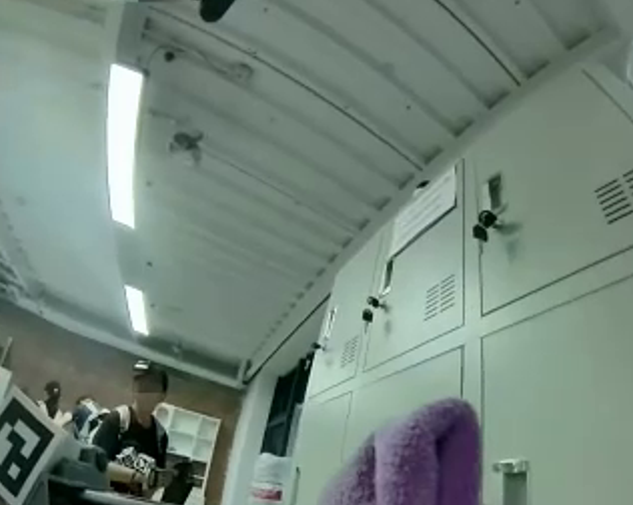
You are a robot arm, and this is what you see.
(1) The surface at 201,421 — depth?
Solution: approximately 4527 mm
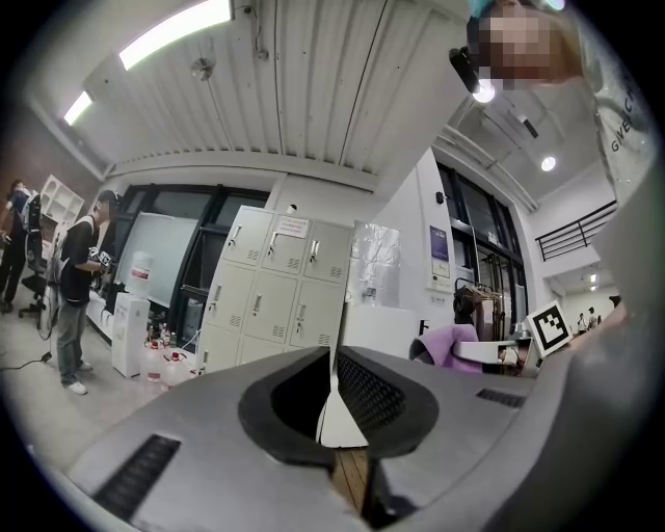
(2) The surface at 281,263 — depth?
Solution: approximately 1040 mm
